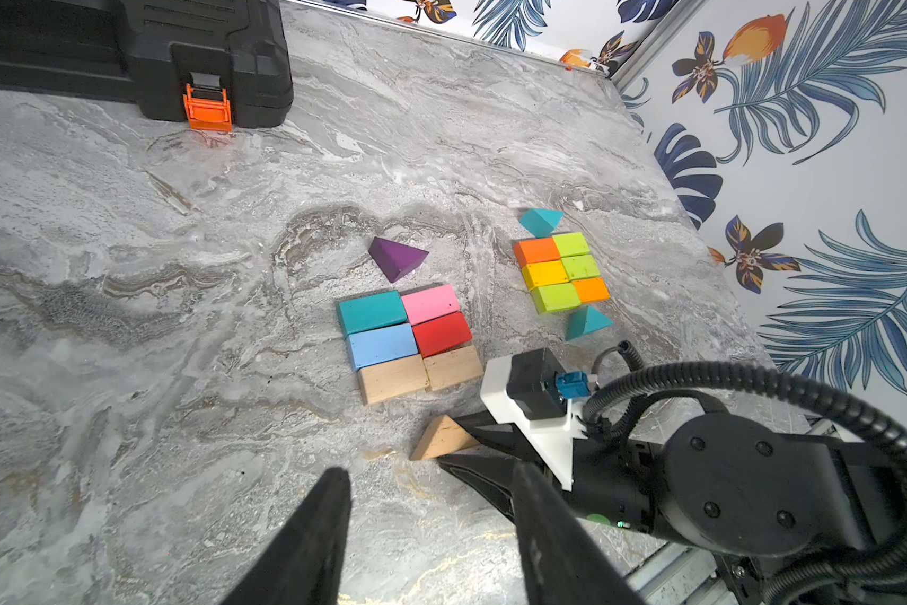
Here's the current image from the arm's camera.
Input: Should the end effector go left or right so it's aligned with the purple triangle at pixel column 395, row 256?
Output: left
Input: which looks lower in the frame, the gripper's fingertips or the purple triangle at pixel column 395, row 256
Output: the gripper's fingertips
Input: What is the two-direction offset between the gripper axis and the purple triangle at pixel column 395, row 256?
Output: left 3.9 cm, down 5.2 cm
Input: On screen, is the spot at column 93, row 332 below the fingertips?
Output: no
